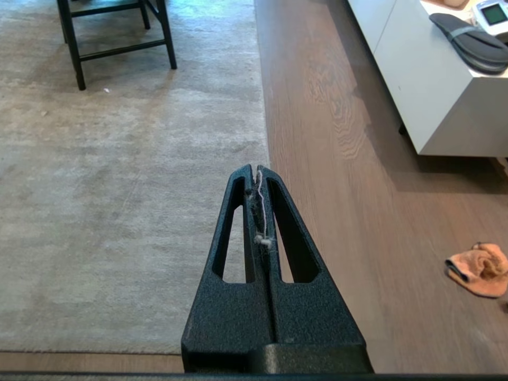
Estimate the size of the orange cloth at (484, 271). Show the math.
Actual size ≈ 14.3 cm
Edge pixels: (460, 284), (507, 260)
Size in the image = √((507 - 460)² + (284 - 260)²) = 53 px
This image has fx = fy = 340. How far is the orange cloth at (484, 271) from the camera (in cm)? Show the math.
Depth = focal length · actual size / size in the image = 340 · 14.3 / 53 = 91.7 cm
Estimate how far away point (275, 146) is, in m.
1.26
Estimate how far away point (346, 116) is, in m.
1.39
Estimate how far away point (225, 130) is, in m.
1.30
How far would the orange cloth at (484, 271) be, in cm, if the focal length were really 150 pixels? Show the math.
Depth = focal length · actual size / size in the image = 150 · 14.3 / 53 = 40.5 cm
